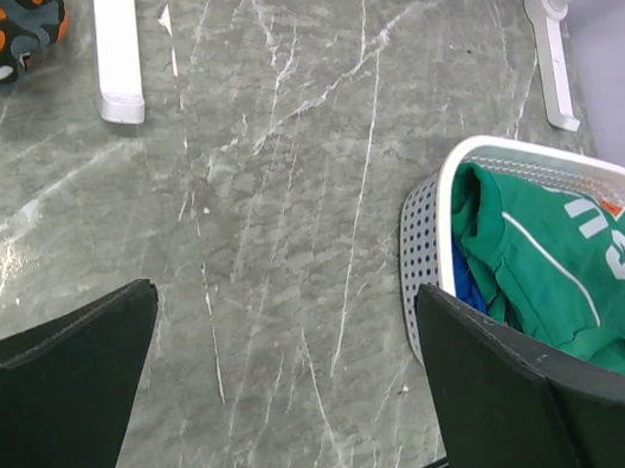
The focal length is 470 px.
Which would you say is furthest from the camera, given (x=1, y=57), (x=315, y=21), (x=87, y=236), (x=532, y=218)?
(x=315, y=21)

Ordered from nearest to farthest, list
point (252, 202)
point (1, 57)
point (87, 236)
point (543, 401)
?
point (543, 401)
point (1, 57)
point (87, 236)
point (252, 202)

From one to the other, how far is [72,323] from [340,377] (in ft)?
1.064

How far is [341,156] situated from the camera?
1.447ft

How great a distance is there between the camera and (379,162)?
46.3cm

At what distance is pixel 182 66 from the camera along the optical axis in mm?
377

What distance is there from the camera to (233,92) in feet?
1.298

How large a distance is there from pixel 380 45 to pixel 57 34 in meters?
0.316

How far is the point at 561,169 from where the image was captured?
48.2 centimetres

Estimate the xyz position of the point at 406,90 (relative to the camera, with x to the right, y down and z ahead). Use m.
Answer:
(0.101, -0.155, 0.500)

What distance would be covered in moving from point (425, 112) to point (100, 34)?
0.329 metres

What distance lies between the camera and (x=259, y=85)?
0.410 meters

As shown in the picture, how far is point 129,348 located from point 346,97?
1.240ft

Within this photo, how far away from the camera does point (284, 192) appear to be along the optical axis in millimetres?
404

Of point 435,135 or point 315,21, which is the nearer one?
point 315,21

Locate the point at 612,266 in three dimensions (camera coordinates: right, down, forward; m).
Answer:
(0.287, 0.031, 0.445)

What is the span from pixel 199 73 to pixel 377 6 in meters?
0.230

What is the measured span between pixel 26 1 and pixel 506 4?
0.584 meters

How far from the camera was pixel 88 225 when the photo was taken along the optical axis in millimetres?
321

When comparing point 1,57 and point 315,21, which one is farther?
point 315,21

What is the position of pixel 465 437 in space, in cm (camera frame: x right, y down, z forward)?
(3.5, 4.7, 10.7)

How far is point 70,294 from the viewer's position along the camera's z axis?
0.308 m

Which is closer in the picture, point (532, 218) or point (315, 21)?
point (532, 218)
